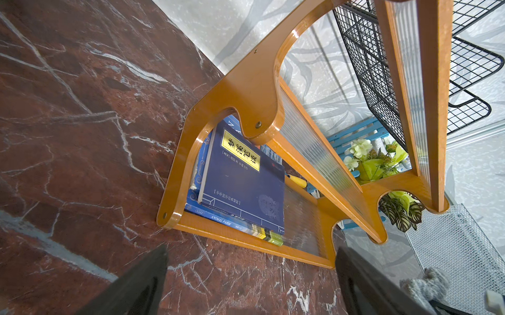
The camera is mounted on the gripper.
Query: Which way must you shift to be aligned with the yellow label: left or right? Tell me briefly.
Result: The yellow label? left.
Query: Horizontal alignment with the dark blue book at (242, 182) requires moving which way, left or right? Tell me briefly.
Result: That's left.
Query: Distance the end effector must still advance to draw level with the dark blue book at (242, 182)? (Unit: cm) Round it. Tell me briefly.
Result: 17 centimeters ahead.
Query: Tell me the along-axis distance from the gripper's tips to the yellow label. (Unit: cm) Round it. Tell me briefly.
Result: 20 centimeters ahead.
Query: Verify: TCP axis passes within 5 centimeters of the bookshelf.
Result: no
